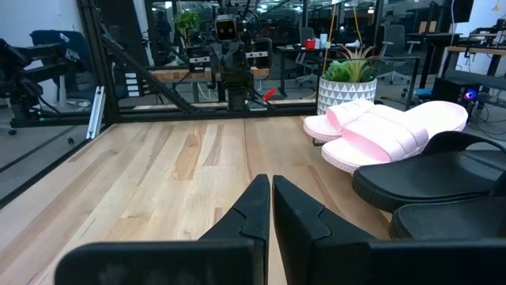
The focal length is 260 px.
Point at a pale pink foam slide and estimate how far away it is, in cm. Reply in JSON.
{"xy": [389, 134], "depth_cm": 35.6}
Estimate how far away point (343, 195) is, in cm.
39.1
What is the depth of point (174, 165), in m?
0.49
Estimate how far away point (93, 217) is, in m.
0.36
